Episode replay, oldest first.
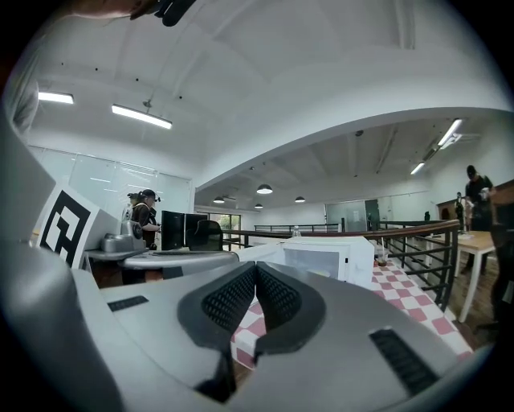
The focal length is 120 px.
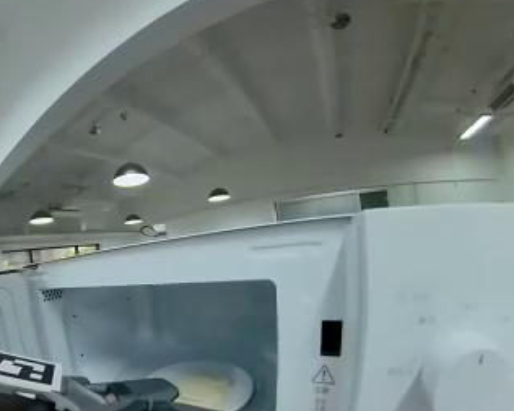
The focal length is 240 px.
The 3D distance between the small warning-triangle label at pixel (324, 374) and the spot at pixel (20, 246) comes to 6.24 m.
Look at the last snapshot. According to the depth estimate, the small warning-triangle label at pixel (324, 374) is 0.13 m from the camera.
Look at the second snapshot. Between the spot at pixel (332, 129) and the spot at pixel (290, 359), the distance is 5.32 m.
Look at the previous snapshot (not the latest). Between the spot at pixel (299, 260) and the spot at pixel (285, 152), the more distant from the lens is the spot at pixel (285, 152).
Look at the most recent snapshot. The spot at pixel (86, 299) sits 0.28 m from the camera.
